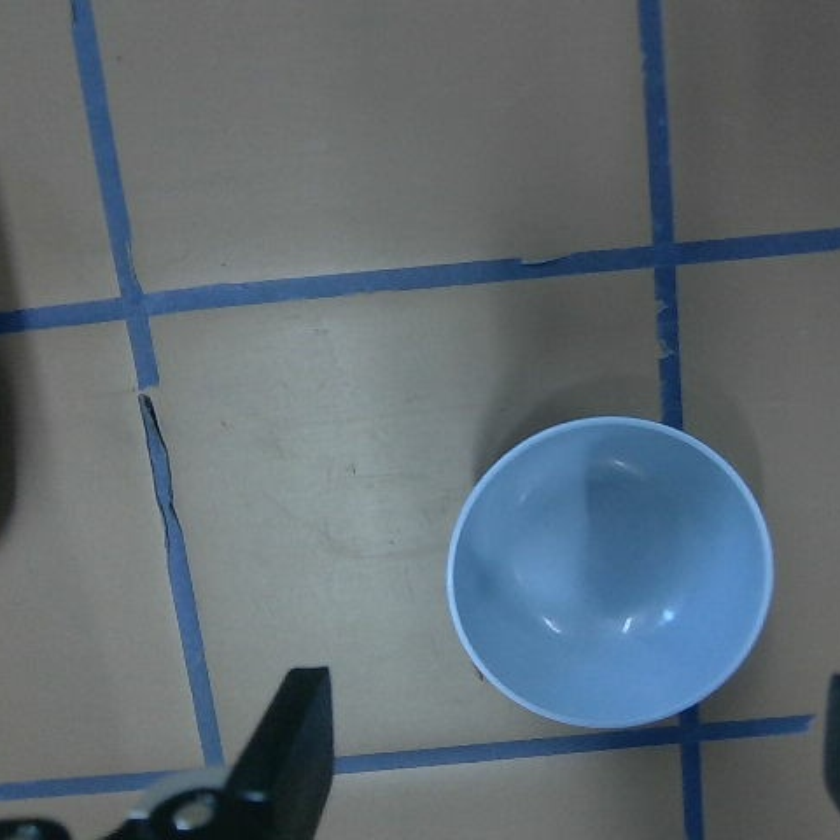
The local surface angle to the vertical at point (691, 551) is 42°.
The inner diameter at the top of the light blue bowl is 12cm.
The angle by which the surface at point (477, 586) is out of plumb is 25°.
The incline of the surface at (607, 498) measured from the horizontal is 2°.
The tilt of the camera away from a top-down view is 13°.
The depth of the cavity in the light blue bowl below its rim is 5cm.
